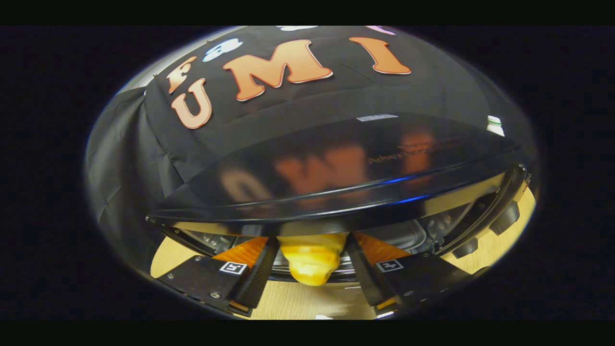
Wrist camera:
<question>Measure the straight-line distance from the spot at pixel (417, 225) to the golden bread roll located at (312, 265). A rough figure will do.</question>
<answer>12cm</answer>
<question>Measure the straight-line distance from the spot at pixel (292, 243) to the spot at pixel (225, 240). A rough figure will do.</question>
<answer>13cm</answer>
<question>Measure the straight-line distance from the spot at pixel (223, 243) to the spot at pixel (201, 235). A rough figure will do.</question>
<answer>4cm</answer>
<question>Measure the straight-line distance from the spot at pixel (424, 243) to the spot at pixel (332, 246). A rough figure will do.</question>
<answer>10cm</answer>
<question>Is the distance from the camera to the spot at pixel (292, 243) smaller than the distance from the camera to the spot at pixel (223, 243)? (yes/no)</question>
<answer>Yes</answer>
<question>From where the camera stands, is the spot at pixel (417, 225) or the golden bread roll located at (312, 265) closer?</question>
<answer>The golden bread roll located at (312, 265)</answer>
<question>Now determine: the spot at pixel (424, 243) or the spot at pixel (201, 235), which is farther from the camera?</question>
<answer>The spot at pixel (201, 235)</answer>
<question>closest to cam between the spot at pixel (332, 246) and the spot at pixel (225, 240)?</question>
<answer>The spot at pixel (332, 246)</answer>
